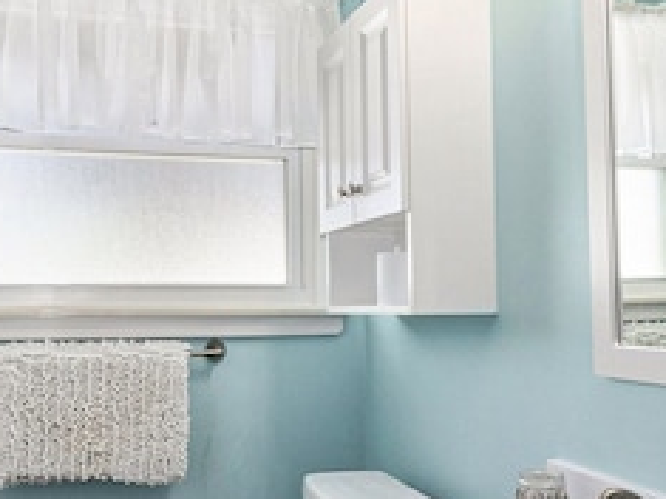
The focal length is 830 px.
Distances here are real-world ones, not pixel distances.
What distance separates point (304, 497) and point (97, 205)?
937 millimetres

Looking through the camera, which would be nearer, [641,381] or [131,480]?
[641,381]

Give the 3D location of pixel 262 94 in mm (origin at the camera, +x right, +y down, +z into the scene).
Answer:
(-191, -403, 2244)

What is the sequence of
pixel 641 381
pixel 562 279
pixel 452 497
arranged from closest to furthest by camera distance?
pixel 641 381, pixel 562 279, pixel 452 497

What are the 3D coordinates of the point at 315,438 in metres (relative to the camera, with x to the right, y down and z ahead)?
(-0.05, 0.53, 2.24)

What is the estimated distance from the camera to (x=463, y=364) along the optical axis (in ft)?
5.80

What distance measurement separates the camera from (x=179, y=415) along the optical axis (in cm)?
203

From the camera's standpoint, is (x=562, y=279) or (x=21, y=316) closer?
(x=562, y=279)

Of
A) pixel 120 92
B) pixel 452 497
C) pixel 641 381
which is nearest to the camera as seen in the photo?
pixel 641 381

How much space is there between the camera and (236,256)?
2.30m

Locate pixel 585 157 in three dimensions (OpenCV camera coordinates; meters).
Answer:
(0.41, -0.15, 1.39)

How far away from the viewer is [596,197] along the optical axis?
1336 mm

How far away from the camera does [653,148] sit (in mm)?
1245

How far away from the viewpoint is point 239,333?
7.19 ft

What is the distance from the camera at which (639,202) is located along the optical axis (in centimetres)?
126

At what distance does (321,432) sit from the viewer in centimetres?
225

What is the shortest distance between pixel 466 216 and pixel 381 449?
80cm

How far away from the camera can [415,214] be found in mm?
1633

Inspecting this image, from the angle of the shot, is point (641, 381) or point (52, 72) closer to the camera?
point (641, 381)

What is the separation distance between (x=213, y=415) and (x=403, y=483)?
536mm

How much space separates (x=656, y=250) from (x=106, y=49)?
57.9 inches

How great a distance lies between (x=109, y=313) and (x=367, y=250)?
0.67 metres

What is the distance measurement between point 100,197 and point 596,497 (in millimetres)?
1474
